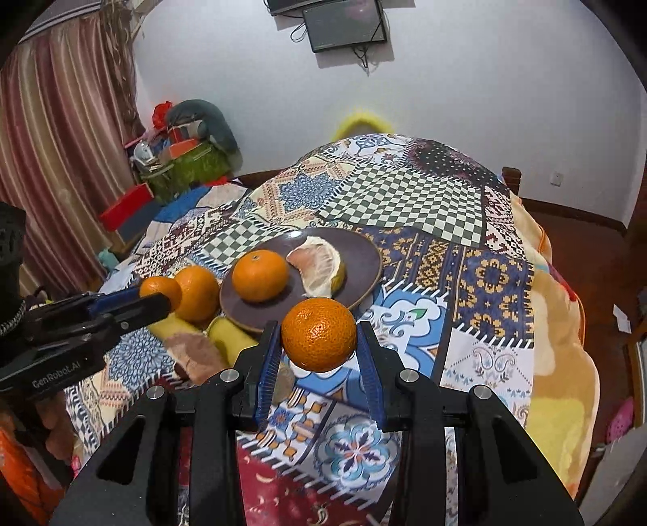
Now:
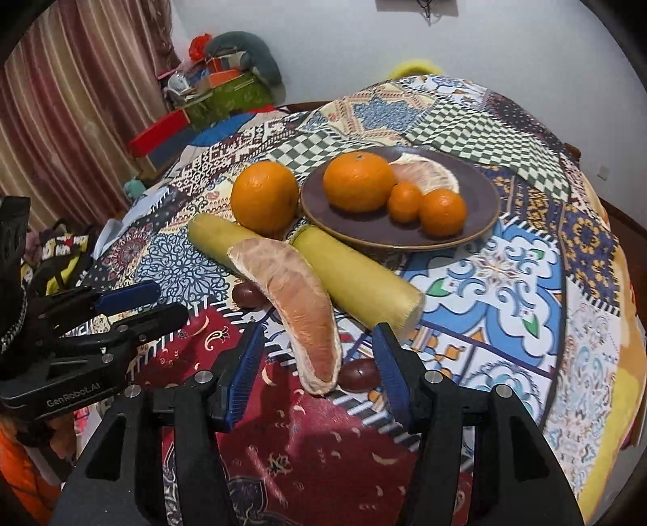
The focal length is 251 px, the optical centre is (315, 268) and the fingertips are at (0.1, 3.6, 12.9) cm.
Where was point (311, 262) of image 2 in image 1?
[219, 347]
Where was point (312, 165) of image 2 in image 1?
[236, 256]
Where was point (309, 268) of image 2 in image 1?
[216, 352]
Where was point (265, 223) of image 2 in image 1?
[194, 314]
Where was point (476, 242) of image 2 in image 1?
[353, 315]
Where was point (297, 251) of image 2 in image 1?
[210, 339]
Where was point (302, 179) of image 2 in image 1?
[226, 272]
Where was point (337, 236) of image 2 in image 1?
[238, 325]
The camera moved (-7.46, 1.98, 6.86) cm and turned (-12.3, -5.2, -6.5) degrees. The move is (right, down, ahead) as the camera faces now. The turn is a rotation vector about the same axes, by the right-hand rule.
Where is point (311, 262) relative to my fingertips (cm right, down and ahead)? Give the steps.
Match in image 1: (219, 347)
Lens distortion: too large to triangulate
Depth ≈ 17.1 cm
Right of the camera = (x - centre x) · depth / focal length = (311 - 315) · 17.1 / 251 = -0.3 cm
Down from the camera = (y - centre y) · depth / focal length = (262 - 268) · 17.1 / 251 = -0.4 cm
Offset = (right, down, depth) - fingertips = (-0.3, -0.4, 17.1) - (0.1, 3.6, 12.9) = (-0.4, -4.0, 4.2) cm
Between the fingers? no
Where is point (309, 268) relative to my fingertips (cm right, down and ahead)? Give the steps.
Match in image 1: (216, 352)
Lens distortion: too large to triangulate
Depth ≈ 16.3 cm
Right of the camera = (x - centre x) · depth / focal length = (309 - 315) · 16.3 / 251 = -0.4 cm
Down from the camera = (y - centre y) · depth / focal length = (268 - 268) · 16.3 / 251 = 0.0 cm
Offset = (right, down, depth) - fingertips = (-0.4, 0.0, 16.3) - (0.1, 3.6, 12.9) = (-0.5, -3.6, 3.4) cm
Between the fingers? no
